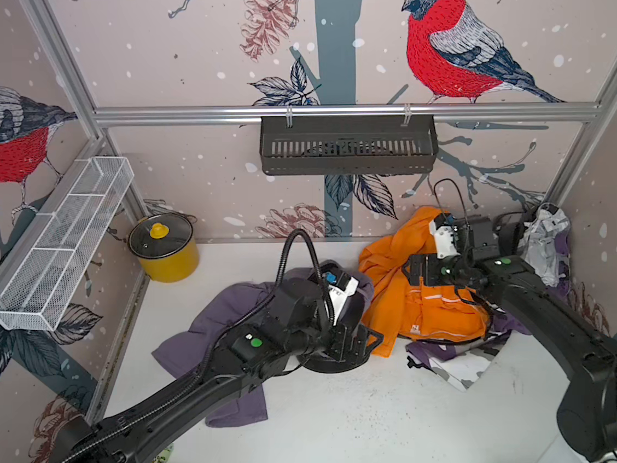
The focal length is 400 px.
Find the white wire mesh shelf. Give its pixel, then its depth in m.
(58, 247), 0.791 m
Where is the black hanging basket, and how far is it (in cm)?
(293, 145), 108.2 cm
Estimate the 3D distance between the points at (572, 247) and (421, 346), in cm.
50.1
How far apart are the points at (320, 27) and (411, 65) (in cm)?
22.2
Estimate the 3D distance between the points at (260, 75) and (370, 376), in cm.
74.2
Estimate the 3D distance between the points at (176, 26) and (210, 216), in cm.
52.6
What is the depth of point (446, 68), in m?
0.901
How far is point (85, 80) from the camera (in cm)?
89.6
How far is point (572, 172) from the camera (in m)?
1.055
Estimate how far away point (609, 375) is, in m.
0.459
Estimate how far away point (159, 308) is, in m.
1.096
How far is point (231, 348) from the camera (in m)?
0.547
